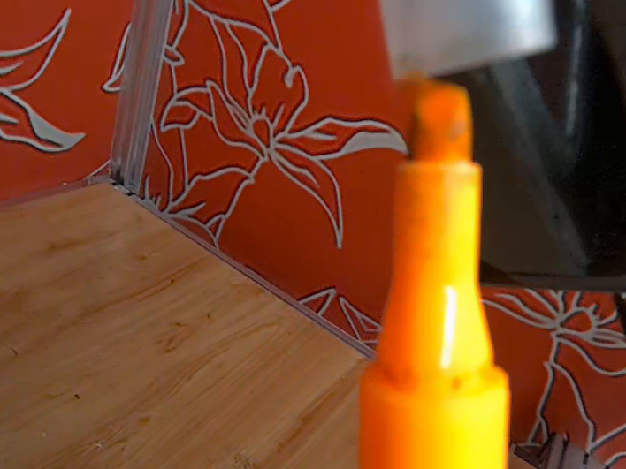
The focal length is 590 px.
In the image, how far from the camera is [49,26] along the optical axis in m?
0.783

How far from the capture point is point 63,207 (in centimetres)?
83.5

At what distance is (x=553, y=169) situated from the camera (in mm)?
80

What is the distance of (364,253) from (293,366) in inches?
7.49

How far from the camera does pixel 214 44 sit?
856 millimetres

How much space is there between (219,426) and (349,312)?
303 mm

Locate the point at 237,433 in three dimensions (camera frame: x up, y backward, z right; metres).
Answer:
(-0.186, -0.599, -0.071)

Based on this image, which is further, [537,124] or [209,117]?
[209,117]

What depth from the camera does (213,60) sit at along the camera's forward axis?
2.833 ft

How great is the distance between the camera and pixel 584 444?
0.721m

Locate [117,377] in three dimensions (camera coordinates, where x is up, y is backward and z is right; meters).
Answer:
(-0.134, -0.616, -0.187)

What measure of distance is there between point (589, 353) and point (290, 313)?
1.259ft

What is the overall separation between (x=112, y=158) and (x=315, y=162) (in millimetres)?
334

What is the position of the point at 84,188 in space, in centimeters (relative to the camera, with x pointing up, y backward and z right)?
(5.5, -88.3, -30.3)

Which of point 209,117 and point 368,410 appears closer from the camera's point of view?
point 368,410

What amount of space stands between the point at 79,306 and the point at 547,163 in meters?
0.674

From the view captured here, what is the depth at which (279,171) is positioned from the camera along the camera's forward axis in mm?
855

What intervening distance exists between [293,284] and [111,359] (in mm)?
318

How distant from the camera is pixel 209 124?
89.7 cm

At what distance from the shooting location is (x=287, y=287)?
2.961 feet
